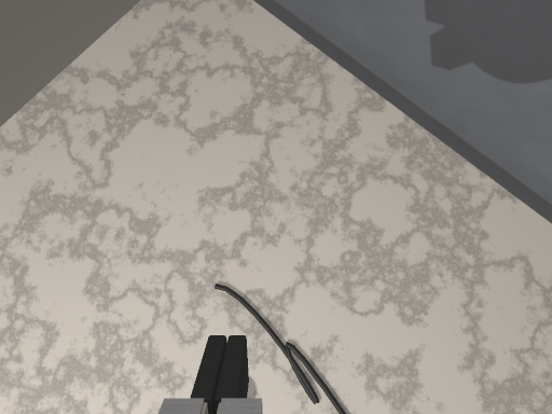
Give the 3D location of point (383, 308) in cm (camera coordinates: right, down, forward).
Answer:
(12.5, 11.9, 41.6)

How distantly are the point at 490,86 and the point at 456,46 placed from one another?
0.06 metres

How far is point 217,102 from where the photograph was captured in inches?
19.24

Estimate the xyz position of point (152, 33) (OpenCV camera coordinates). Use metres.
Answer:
(-0.179, -0.252, 0.520)

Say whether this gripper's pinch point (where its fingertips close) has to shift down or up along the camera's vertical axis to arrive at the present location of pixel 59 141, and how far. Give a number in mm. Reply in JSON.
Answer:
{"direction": "up", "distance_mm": 153}

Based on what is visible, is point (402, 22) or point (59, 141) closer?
point (402, 22)

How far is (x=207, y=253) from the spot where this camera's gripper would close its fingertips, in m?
0.30

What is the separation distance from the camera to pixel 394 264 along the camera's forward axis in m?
0.43

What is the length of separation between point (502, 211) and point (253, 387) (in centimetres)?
36.1

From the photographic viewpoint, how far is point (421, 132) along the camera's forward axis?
1.515 ft

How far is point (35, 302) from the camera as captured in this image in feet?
1.45

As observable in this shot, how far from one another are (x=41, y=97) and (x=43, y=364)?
0.36 metres

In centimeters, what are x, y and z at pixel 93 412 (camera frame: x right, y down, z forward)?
(-21.0, 23.6, 41.0)

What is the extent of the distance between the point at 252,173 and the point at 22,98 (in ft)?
4.76

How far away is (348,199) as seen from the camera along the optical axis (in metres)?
0.45

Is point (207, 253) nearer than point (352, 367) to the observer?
No

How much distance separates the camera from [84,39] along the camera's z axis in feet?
4.88

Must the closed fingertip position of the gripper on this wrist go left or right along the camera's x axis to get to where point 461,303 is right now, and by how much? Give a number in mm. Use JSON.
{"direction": "right", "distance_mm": 234}

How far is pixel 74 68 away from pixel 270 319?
0.45 meters

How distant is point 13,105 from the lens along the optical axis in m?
1.44

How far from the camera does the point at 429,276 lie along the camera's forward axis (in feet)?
1.38

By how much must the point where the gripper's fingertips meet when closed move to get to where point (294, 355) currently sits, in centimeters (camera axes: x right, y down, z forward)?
(4.1, 10.6, 26.0)

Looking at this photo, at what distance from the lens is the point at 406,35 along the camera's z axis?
41.3cm

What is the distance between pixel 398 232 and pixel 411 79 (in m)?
0.20

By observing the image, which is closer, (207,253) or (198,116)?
(207,253)
